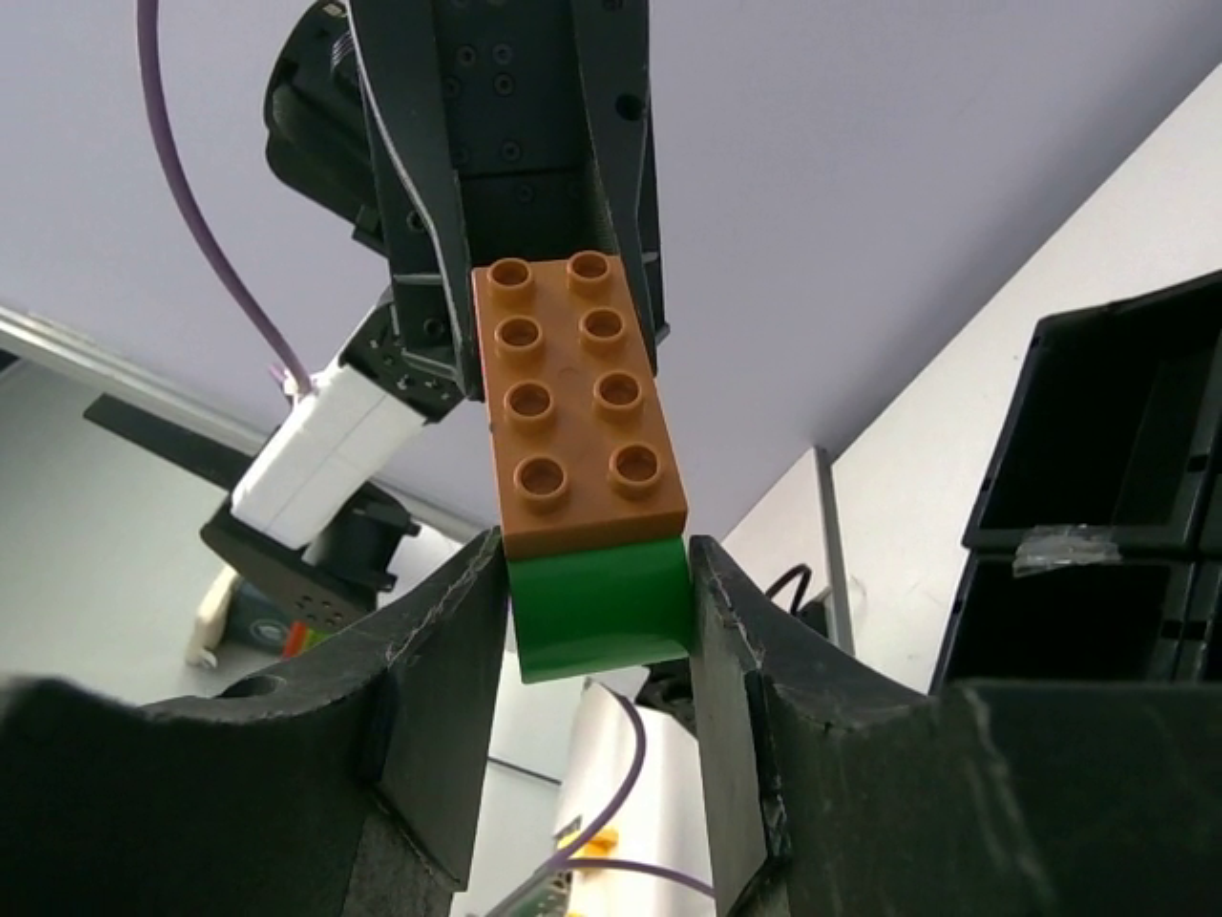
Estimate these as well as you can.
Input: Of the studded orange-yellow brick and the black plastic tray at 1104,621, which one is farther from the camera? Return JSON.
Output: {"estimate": "black plastic tray"}
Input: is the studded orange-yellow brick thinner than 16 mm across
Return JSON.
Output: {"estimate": false}
